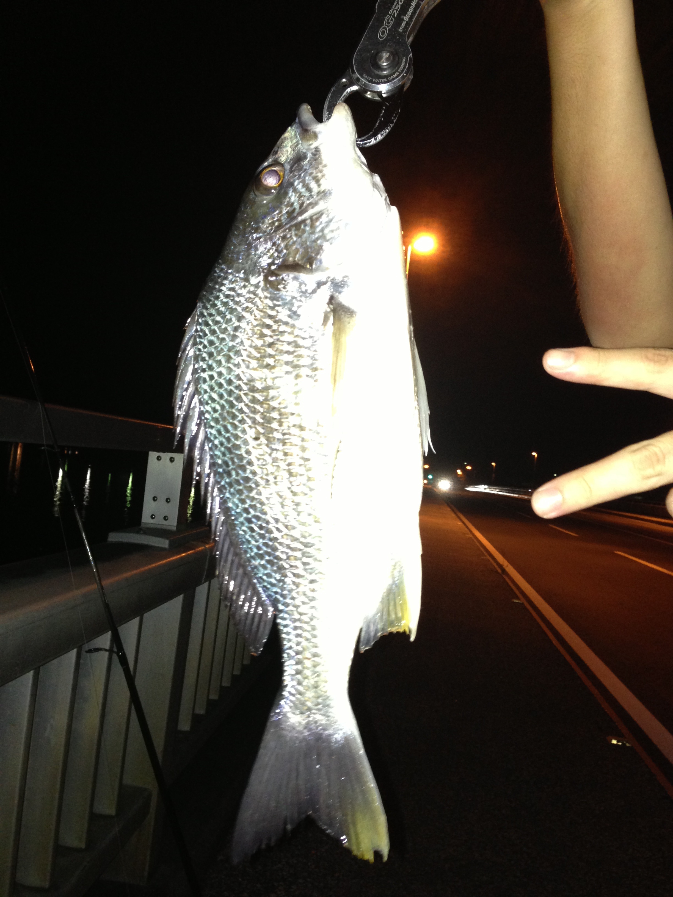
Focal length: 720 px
Camera-to-white metal plate at x=162, y=489 range, in cm? -> 135.9 centimetres
From where this photo was taken, how far away is the point at x=306, y=639, in cm? -> 71.9 centimetres
Quick one: depth of the point at x=381, y=590, in cm? -> 68.9 centimetres
Straight-line distance, the point at x=306, y=639 to the white metal plate at x=162, y=489, in cm? -> 71.5 centimetres
Less than 40 centimetres from the camera: is that where the point at x=243, y=560 is? -> No
Estimate depth: the point at x=623, y=218. Measure in cm. -> 79.2 centimetres
How long would a straight line from the point at x=243, y=560 to the point at x=623, y=218 be, in cm? -> 55.3 centimetres
